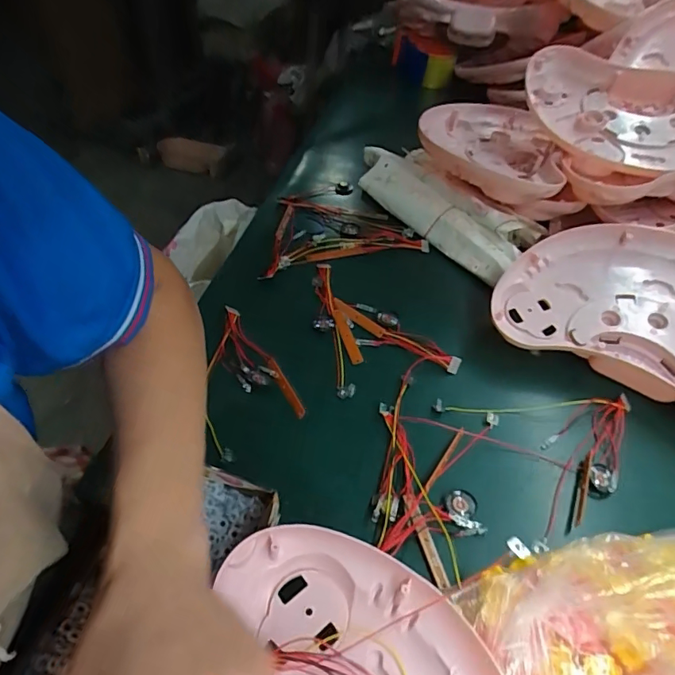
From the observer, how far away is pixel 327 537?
337 mm

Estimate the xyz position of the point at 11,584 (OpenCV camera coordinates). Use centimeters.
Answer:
(-16.7, 12.6, 24.4)

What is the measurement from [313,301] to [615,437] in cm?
36.0

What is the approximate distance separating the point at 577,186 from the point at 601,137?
5.50 inches

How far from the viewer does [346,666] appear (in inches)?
11.50

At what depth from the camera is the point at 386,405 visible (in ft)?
1.602

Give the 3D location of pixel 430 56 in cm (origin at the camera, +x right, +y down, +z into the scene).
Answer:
(21.9, -65.9, 111.8)

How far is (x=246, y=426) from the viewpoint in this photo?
1.551ft

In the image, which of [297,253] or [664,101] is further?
[664,101]

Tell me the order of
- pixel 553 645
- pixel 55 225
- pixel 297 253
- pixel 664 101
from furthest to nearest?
1. pixel 664 101
2. pixel 297 253
3. pixel 553 645
4. pixel 55 225

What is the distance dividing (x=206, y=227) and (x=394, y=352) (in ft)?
1.655

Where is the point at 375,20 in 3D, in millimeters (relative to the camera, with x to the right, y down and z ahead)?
(88, -739, 1110)

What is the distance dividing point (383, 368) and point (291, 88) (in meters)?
1.469

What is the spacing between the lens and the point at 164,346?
1.125 ft

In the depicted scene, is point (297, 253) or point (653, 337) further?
point (297, 253)

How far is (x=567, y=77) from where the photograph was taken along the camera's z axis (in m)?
0.679

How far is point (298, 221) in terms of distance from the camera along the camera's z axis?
0.703 m

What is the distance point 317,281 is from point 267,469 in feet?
0.847

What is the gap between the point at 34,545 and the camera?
0.872 ft

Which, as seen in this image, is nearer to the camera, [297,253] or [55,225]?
[55,225]

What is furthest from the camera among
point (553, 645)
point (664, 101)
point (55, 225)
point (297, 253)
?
point (664, 101)

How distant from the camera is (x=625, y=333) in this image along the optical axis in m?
0.549

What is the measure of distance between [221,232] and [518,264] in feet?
1.731
